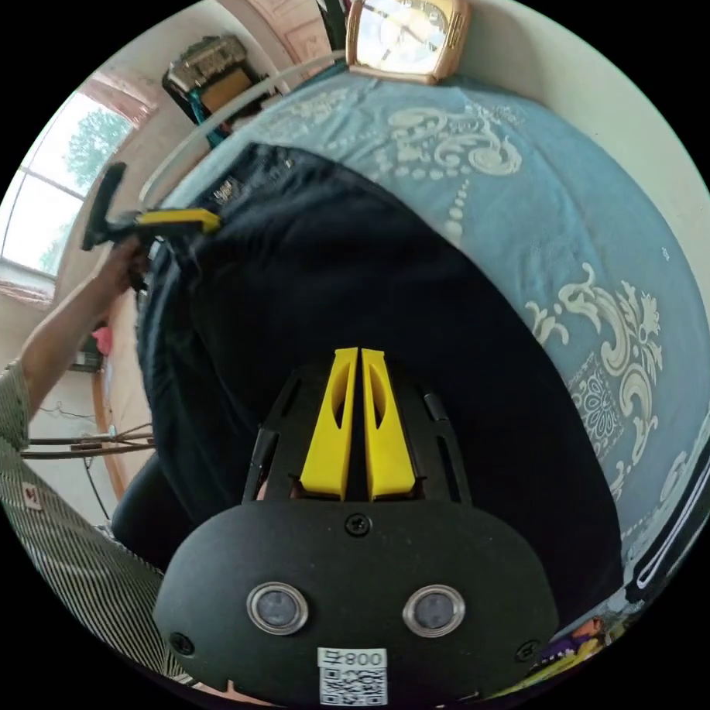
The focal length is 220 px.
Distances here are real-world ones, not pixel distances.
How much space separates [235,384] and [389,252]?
207 millimetres

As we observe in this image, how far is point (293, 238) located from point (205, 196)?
0.287 metres

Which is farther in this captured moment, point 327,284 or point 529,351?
point 327,284

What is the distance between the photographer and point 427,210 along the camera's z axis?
0.651ft

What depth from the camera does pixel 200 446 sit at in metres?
0.220

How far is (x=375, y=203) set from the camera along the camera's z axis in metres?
0.212

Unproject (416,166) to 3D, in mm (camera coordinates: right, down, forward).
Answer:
(75, -237, 208)

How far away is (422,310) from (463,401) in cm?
8.5

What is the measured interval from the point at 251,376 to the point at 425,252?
21.2 cm

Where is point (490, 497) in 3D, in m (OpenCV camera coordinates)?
(0.122, 0.128, 0.148)

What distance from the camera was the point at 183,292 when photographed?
0.853ft

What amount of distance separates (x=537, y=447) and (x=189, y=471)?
16.14 inches

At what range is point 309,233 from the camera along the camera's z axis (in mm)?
226

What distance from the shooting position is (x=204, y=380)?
227mm

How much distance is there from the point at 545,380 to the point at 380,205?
243mm

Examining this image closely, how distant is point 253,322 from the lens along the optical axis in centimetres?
22.2

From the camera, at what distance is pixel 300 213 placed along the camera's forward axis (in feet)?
0.777

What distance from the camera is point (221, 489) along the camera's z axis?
8.11 inches

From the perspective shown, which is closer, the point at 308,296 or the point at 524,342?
the point at 524,342

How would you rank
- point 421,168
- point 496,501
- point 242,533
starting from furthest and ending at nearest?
point 421,168 → point 496,501 → point 242,533

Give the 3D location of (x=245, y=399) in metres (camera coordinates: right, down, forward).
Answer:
(-0.112, 0.045, 0.204)

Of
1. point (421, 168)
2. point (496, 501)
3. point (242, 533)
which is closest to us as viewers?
point (242, 533)

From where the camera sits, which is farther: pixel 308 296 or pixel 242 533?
pixel 308 296
